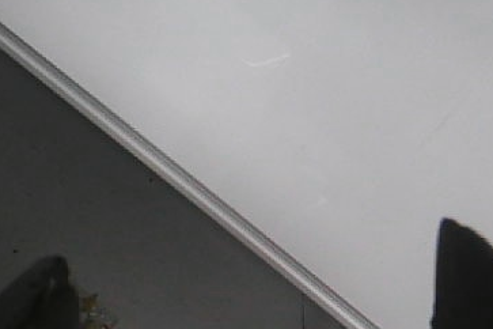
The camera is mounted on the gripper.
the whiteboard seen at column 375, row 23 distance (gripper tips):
25.9 cm
